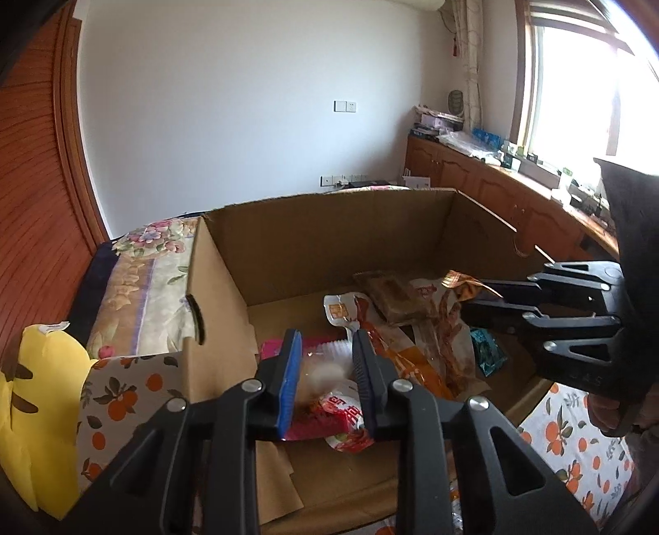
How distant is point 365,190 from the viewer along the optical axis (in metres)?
0.248

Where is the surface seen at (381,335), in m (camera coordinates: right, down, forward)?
(0.054, 0.063, 0.244)

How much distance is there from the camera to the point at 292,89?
1373 millimetres

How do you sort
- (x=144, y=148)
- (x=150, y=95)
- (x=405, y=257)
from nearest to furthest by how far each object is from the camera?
(x=405, y=257) → (x=150, y=95) → (x=144, y=148)

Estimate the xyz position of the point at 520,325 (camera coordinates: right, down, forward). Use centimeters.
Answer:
(10.9, 3.0, 11.0)

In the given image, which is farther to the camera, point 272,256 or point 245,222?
point 272,256

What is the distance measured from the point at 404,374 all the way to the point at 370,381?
14.3 cm

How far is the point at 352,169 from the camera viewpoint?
1.913m

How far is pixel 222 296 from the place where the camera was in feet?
0.634

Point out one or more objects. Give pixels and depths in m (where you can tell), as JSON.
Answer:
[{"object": "blurred pale small snack", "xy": [325, 377]}, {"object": "yellow plush", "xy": [29, 395]}, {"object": "floral quilt", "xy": [140, 272], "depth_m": 0.651}, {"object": "orange-print cloth", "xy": [577, 449]}, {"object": "open cardboard box", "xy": [313, 231], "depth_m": 0.255}]

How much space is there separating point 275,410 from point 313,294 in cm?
23.4

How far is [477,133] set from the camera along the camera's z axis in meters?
1.448

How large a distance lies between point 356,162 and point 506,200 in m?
1.184

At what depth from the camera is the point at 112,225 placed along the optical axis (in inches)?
56.24

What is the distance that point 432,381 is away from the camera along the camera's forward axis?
200 millimetres

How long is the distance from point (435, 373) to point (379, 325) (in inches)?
3.05

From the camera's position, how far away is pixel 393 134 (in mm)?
1816

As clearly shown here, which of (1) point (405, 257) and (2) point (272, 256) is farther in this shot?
(1) point (405, 257)
